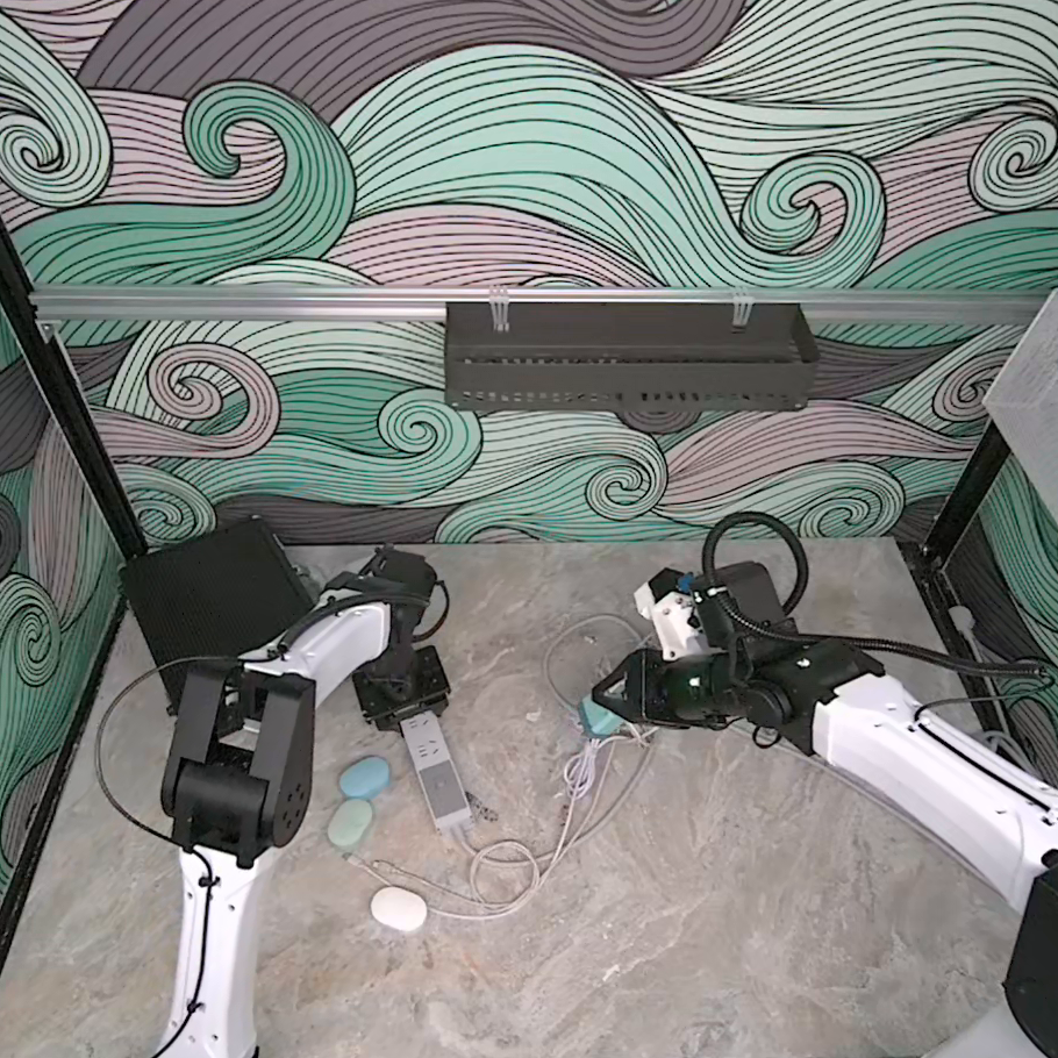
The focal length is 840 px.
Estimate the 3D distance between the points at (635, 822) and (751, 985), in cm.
20.3
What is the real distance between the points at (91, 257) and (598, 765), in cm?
81.4
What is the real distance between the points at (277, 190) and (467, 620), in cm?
56.2
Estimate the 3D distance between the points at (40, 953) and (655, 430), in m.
0.95
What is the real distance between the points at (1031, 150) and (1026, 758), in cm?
68.7
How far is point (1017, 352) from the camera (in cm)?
93.9
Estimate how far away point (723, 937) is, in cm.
87.8
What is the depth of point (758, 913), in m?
0.89
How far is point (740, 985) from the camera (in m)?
0.85
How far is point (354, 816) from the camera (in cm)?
94.3
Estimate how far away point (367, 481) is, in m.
1.20
